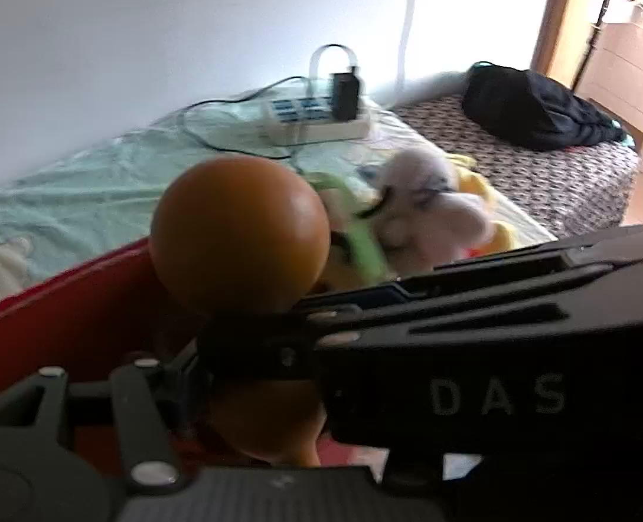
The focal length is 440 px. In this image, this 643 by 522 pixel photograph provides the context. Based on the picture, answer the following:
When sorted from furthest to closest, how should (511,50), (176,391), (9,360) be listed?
(511,50)
(9,360)
(176,391)

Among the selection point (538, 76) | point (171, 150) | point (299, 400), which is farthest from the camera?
point (538, 76)

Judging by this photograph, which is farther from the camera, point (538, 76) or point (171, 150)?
point (538, 76)

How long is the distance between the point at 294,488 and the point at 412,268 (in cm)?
35.4

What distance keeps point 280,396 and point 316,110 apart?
0.590 meters

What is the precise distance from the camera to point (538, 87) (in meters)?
0.890

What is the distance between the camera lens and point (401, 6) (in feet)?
2.691

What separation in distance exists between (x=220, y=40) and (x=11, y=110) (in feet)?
1.150

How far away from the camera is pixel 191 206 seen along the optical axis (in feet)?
0.370

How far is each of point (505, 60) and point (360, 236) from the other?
117.3cm

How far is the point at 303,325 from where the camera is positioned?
106 millimetres

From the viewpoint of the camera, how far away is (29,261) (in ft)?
1.470

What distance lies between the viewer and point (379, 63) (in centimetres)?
89.6

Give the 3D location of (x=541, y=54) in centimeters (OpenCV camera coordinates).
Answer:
(79.4, -71.0, 128.3)

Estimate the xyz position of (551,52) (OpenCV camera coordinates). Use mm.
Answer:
(820, -706, 1251)

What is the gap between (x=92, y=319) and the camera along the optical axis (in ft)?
1.031

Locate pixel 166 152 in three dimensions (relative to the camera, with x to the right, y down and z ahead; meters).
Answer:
(-0.230, -0.161, 0.611)

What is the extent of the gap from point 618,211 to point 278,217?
4.328 feet

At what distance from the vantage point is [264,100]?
2.385 feet

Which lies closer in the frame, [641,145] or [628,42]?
[628,42]

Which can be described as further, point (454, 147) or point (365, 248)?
point (454, 147)

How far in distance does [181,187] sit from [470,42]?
117.5cm

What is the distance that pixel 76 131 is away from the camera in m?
0.578
